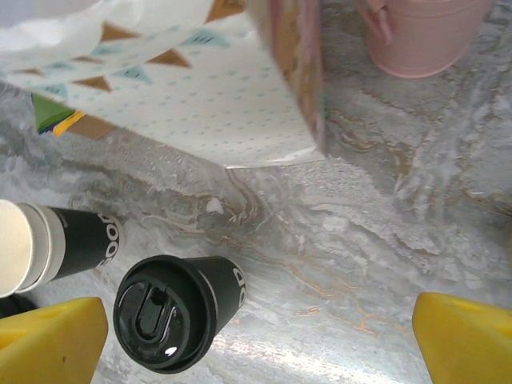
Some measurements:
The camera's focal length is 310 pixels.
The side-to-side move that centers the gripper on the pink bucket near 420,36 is twelve centimetres right.
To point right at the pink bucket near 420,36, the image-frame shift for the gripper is up.
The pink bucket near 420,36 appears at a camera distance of twenty-three centimetres.
